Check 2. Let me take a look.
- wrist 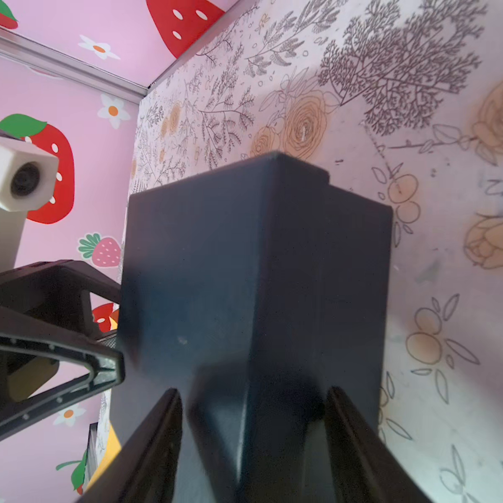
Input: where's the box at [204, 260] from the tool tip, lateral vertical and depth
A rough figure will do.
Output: The move is 2 centimetres to the left, 4 centimetres up and 2 centimetres forward.
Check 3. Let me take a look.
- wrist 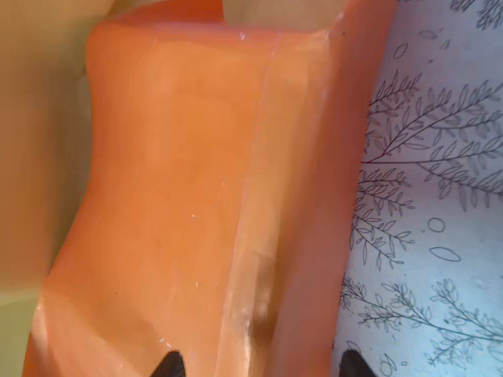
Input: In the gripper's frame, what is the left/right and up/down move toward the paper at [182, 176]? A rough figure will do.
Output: Translate 3 centimetres to the left and 3 centimetres up.
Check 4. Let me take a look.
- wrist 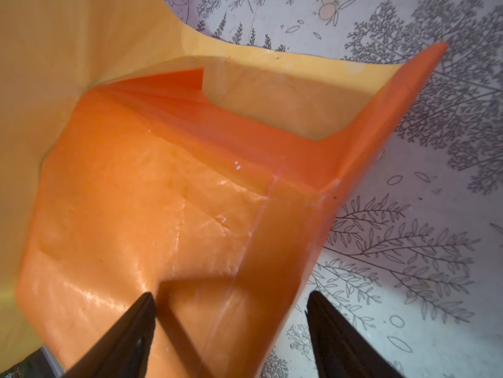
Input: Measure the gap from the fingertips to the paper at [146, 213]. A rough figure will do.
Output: I estimate 5 centimetres.
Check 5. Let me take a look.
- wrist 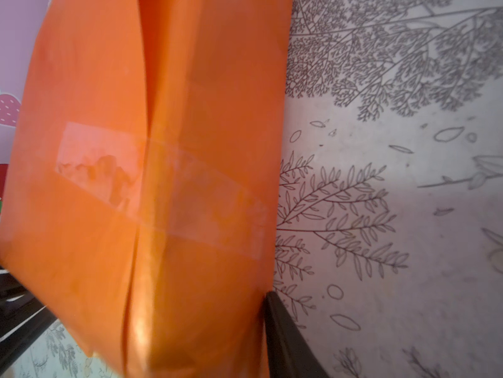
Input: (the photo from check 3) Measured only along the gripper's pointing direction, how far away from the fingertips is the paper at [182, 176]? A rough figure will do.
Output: About 6 centimetres.
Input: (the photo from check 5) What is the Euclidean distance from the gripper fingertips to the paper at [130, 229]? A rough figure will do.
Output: Roughly 6 centimetres.
